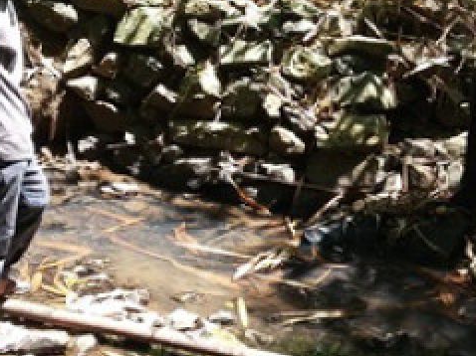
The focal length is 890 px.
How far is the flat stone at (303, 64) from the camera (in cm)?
646.1
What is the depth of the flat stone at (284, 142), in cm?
632.0
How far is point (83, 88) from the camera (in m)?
6.738
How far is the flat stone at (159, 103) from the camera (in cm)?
656.6
